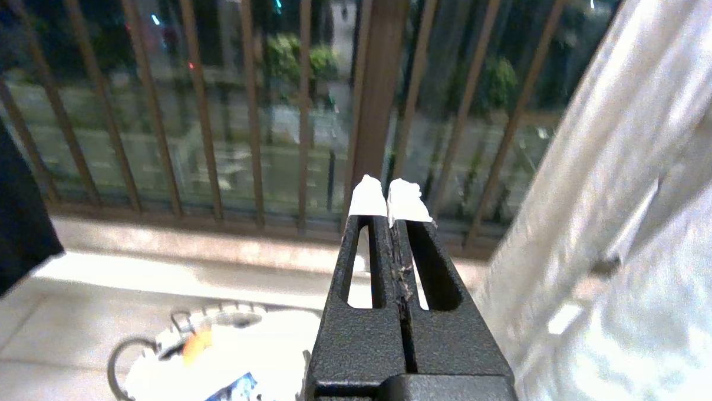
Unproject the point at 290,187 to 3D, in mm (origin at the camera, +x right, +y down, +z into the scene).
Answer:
(-196, -37, 1155)

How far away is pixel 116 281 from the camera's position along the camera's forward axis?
4.235ft

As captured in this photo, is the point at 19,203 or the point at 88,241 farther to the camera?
the point at 88,241

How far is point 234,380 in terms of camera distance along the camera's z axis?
0.777 metres

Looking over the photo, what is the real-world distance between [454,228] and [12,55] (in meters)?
1.062

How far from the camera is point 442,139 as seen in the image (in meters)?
0.993

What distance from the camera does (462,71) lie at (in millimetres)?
876

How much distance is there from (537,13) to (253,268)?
1.013 metres

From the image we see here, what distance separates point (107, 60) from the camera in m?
0.951

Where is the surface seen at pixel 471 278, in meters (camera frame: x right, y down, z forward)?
(0.341, 0.231, 1.129)

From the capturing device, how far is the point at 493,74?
87.2 cm

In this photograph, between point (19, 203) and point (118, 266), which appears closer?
point (19, 203)

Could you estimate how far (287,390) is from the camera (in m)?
0.769

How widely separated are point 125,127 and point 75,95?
0.467ft

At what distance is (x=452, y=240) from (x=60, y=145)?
1212 mm

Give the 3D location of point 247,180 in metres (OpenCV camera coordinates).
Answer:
(-0.326, -0.060, 1.150)

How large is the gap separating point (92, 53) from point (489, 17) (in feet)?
3.074

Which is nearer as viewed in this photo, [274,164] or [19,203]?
[19,203]

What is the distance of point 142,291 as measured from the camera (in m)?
1.292

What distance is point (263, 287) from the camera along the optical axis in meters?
1.264

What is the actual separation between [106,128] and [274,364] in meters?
0.820
